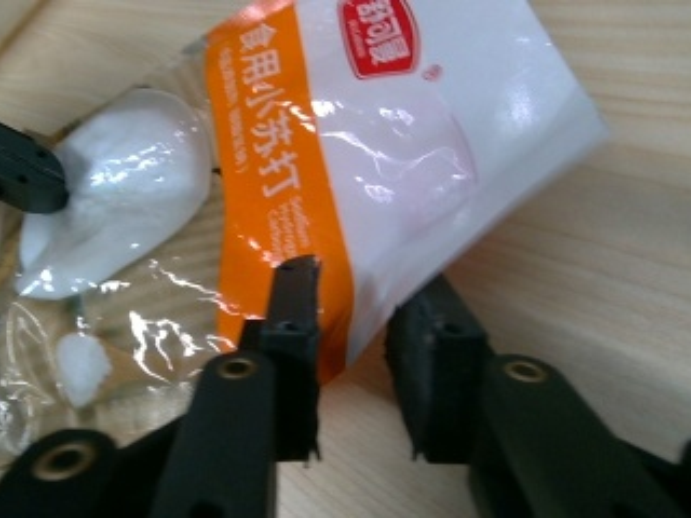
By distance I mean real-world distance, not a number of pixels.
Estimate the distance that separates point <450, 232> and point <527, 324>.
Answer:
Approx. 0.03 meters.
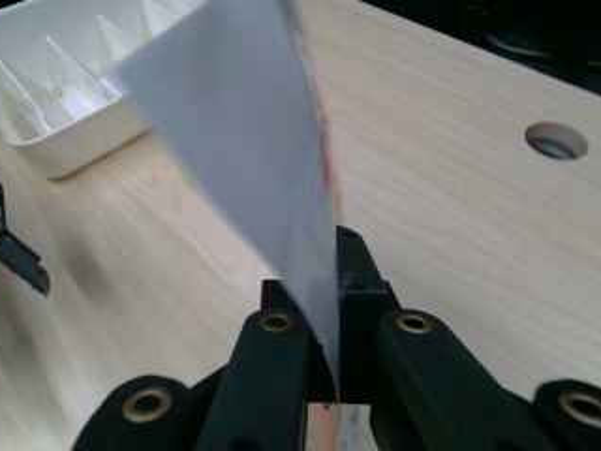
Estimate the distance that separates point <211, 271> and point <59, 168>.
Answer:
Approx. 0.17 meters.
